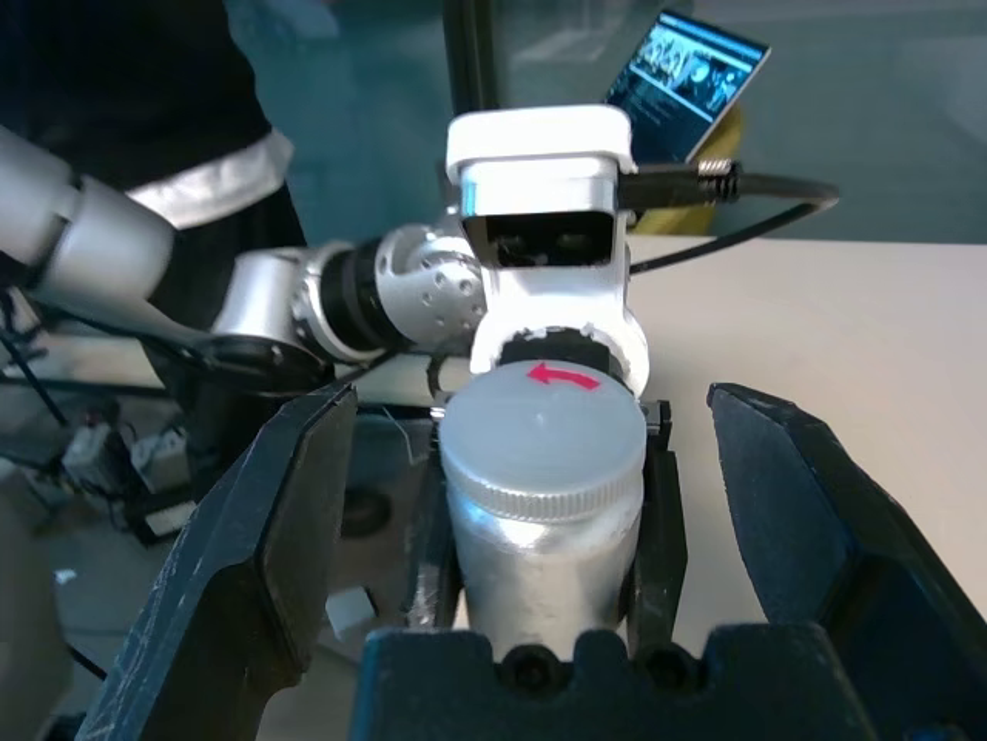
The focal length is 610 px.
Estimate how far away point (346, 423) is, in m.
0.115
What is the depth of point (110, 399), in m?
1.702
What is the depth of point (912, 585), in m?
0.071
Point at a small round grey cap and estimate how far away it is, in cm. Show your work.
Pixel: (540, 439)
Endpoints: (440, 441), (645, 441)
Apparent size = 645 - 440 = 205 px
Real size ~ 4.9 cm
Distance = focal length * real size / apparent size = 610 * 4.9 / 205 = 14.6 cm
